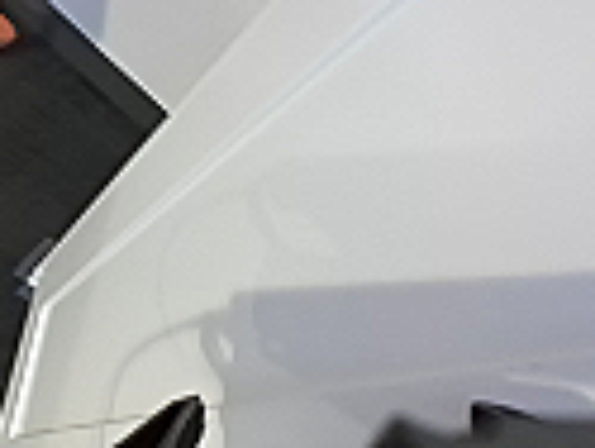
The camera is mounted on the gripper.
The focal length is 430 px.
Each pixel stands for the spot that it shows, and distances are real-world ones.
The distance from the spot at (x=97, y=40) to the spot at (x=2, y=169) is 396 mm.
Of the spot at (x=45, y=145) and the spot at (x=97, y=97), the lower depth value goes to the spot at (x=45, y=145).
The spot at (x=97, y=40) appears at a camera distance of 1004 mm.
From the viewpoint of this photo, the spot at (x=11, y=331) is 732 mm away.
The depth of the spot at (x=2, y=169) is 831 mm.
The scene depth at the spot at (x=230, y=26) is 909 mm.
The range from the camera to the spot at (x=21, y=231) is 812 mm.
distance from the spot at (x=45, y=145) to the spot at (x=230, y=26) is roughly 495 mm
